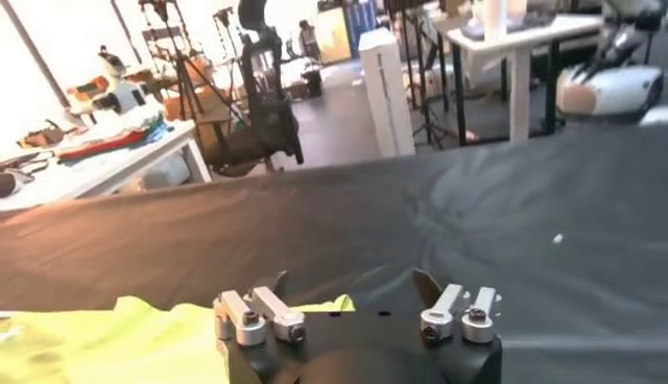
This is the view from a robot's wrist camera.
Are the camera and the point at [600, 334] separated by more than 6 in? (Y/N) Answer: Y.
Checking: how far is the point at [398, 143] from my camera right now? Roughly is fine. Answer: Roughly 45 in.
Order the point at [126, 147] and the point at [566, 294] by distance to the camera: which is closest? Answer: The point at [566, 294] is nearer.
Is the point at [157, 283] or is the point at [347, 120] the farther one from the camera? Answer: That would be the point at [347, 120].
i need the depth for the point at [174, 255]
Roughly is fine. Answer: 16 in or so.
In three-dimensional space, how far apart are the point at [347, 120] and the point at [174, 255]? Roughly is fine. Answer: Around 130 in, point to point.
